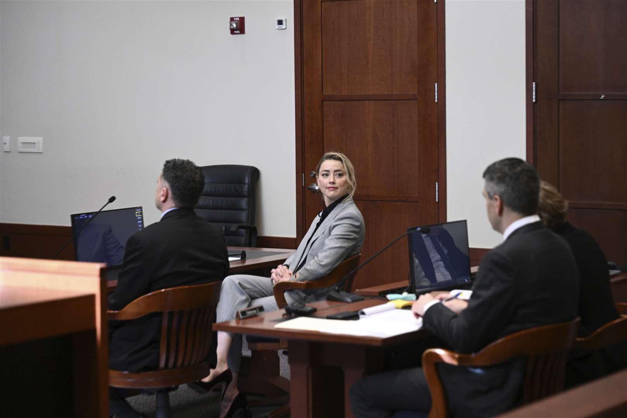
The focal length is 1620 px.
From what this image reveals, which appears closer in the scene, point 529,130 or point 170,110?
point 529,130

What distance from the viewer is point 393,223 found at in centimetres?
1123

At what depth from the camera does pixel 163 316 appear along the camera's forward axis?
592 cm

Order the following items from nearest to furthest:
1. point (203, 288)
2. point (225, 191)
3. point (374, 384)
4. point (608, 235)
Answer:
point (374, 384), point (203, 288), point (608, 235), point (225, 191)

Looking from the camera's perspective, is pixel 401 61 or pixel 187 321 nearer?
pixel 187 321

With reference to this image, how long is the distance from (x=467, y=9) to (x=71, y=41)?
4310 millimetres

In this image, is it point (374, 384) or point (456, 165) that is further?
point (456, 165)

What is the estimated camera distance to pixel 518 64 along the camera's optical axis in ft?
33.4

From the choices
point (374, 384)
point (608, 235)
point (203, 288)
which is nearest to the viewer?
point (374, 384)

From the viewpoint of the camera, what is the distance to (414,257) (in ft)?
19.7

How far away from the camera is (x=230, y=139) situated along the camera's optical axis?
40.3 ft

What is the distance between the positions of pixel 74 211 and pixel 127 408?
23.9 ft

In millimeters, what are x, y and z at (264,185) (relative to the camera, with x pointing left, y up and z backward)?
(368, 172, -12062)

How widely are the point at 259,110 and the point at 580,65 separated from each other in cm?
297

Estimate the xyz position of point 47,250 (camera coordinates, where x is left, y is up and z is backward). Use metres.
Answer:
(2.28, -0.36, -13.87)

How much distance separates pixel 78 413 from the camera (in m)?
3.22

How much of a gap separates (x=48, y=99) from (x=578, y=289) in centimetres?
970

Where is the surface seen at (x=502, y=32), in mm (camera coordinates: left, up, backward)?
(-1197, 1116, -10242)

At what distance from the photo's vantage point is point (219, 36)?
12.2m

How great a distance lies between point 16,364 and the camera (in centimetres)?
344

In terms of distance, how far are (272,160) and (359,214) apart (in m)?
4.25

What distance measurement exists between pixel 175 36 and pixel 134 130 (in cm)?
93

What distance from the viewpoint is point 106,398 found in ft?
10.4
